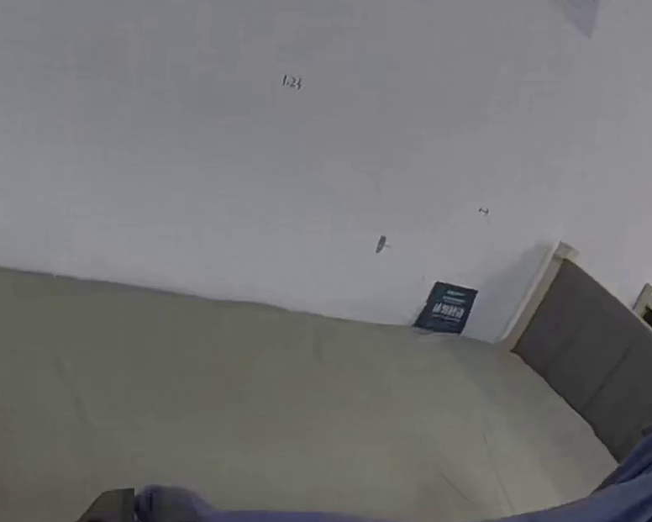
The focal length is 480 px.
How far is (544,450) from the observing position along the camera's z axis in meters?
0.95

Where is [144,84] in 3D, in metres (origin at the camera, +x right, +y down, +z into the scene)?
(-0.295, -0.315, 0.758)

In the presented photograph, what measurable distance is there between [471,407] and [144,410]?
70.5 cm

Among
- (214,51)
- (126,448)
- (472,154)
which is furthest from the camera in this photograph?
(472,154)

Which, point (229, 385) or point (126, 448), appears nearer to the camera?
point (126, 448)

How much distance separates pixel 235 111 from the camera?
2.794 ft

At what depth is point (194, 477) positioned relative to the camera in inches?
21.08

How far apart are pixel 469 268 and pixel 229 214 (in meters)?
0.69

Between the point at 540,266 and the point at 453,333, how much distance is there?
13.84 inches

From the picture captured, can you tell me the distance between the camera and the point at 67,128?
731mm

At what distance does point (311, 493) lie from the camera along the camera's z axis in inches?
23.63

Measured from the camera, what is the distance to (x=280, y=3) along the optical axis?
2.603 feet

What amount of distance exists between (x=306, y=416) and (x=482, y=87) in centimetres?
81.3

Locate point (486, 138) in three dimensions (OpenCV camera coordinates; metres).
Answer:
(0.401, -0.288, 1.123)

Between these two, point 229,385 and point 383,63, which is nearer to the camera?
point 229,385

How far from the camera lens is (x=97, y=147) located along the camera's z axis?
76.9cm

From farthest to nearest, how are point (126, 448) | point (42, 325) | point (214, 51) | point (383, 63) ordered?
point (383, 63), point (214, 51), point (42, 325), point (126, 448)

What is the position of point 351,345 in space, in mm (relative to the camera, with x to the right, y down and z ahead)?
(59, 177, 1034)

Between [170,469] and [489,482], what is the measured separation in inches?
22.55

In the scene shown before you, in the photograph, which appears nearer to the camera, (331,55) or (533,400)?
(331,55)

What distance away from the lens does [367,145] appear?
1000 mm

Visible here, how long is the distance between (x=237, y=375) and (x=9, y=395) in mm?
373

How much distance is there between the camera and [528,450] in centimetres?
93.4
